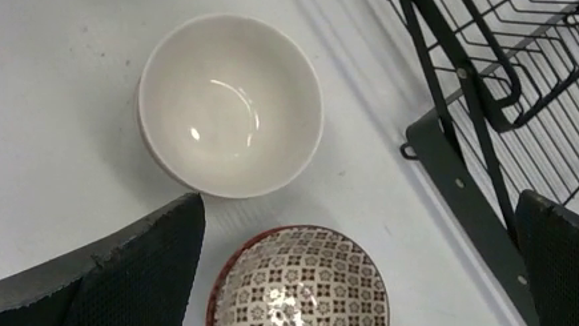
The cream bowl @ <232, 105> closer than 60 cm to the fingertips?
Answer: yes
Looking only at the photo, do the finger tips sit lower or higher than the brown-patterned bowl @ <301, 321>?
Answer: higher
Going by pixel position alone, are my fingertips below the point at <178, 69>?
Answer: yes
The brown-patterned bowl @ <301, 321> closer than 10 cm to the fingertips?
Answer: no
